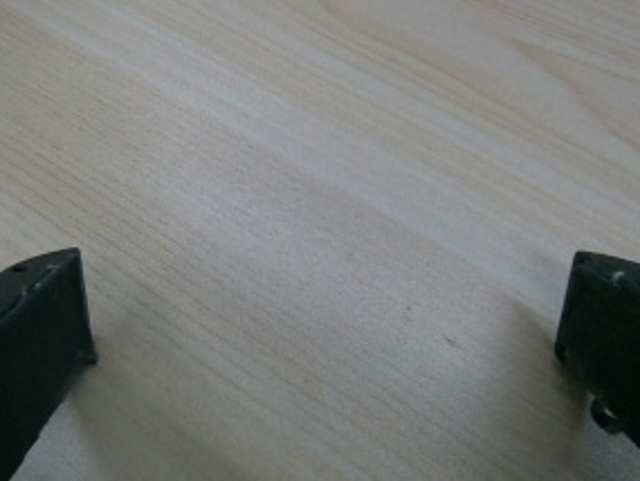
farther from lens, the spot at pixel (288, 171) or the spot at pixel (320, 380): spot at pixel (288, 171)
farther from lens, the spot at pixel (133, 28) or the spot at pixel (499, 403): spot at pixel (133, 28)
farther from lens, the spot at pixel (492, 459) or the spot at pixel (378, 55): spot at pixel (378, 55)
the spot at pixel (133, 28) → the spot at pixel (320, 380) length (centimetres): 11.0
the spot at pixel (81, 407) depth (from camera) (centimetres): 9.0
Euclidean distance the spot at pixel (378, 55) to the spot at pixel (81, 407) (centimetres): 11.3
point-to-point distance the spot at pixel (499, 403)–the spot at pixel (492, 459) (centimetres): 1.0
